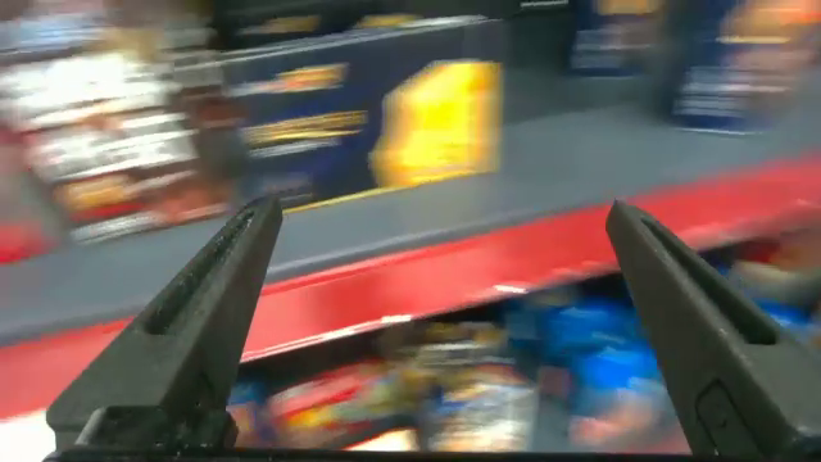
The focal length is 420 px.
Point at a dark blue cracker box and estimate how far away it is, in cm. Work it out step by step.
Position in the image: (368, 103)
Edges: (359, 31), (385, 188)
Apparent span = sqrt((385 - 359)**2 + (188 - 31)**2) = 159 px
Actual span ~ 10.0 cm
Distance = focal length * actual span / apparent span = 420 * 10.0 / 159 = 26.4 cm
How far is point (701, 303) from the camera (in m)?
0.08
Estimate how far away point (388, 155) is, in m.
0.28
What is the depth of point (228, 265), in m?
0.09
